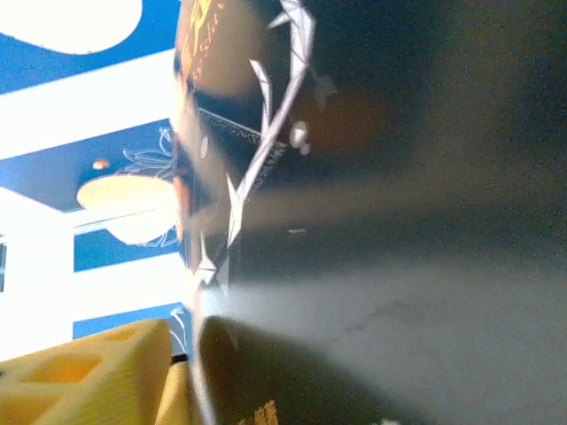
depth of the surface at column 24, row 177 65.2 cm
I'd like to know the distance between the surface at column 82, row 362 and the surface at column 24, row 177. 73.6 cm
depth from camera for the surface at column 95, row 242 80.4 cm
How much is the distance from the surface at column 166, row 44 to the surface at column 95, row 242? 55.5 cm
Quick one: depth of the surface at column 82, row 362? 7.2 cm
